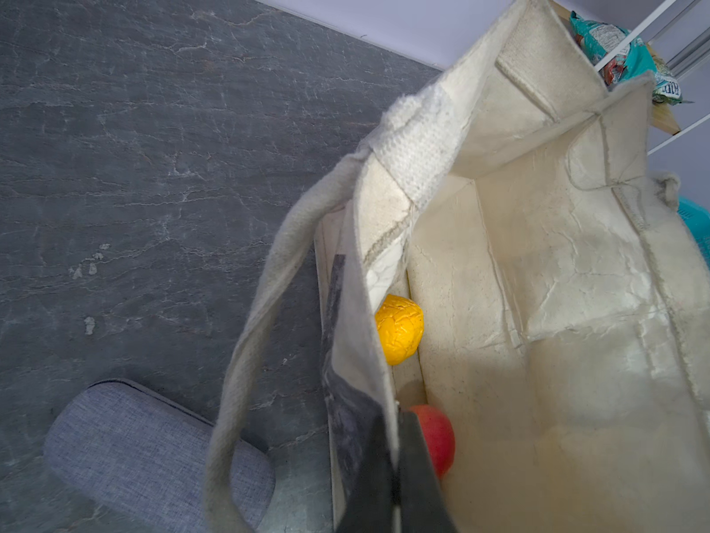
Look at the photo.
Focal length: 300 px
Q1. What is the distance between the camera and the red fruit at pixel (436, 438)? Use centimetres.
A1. 28.8 centimetres

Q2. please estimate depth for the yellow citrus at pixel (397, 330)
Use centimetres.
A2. 28.6 centimetres

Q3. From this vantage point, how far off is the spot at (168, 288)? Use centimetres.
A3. 30.6 centimetres

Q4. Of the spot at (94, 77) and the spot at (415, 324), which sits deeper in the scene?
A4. The spot at (94, 77)

